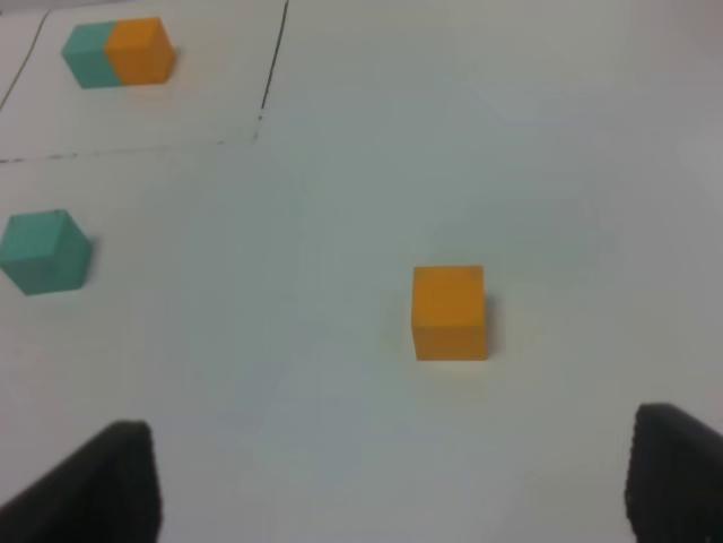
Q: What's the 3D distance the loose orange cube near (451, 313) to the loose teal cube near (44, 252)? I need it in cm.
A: 26.4 cm
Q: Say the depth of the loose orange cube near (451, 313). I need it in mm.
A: 380 mm
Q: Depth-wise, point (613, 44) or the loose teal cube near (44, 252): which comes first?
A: The loose teal cube near (44, 252)
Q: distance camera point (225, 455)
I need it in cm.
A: 38.0 cm
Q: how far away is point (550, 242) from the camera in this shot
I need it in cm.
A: 44.5 cm
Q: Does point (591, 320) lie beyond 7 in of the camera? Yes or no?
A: Yes
